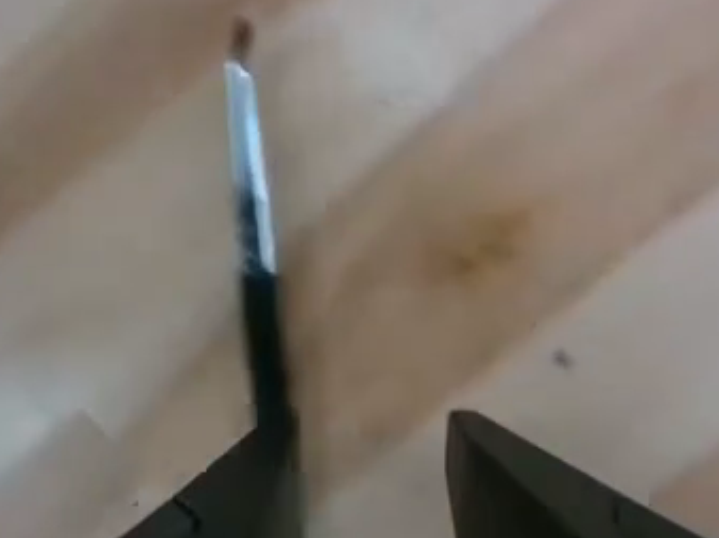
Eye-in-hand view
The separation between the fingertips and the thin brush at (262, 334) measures 2.6 centimetres.
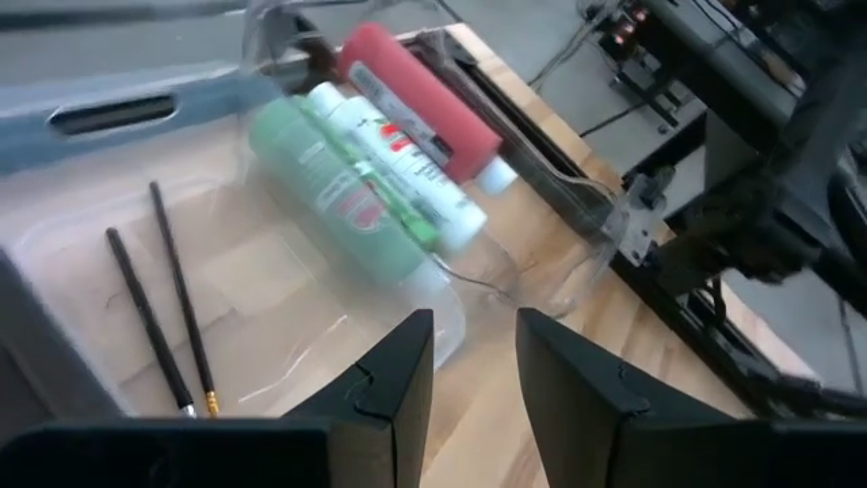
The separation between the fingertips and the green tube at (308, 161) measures 20.4 centimetres.
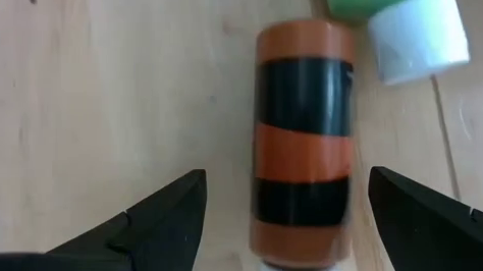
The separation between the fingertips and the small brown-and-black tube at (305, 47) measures 4.5 centimetres.
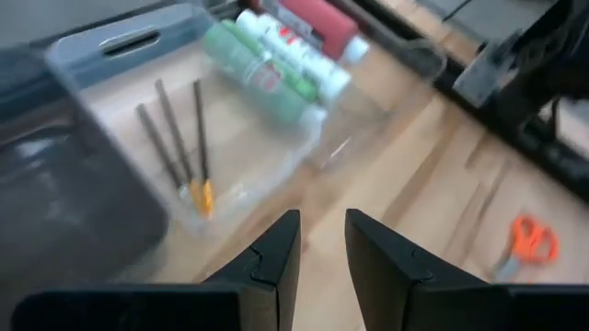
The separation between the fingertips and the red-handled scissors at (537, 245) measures 36.2 centimetres.
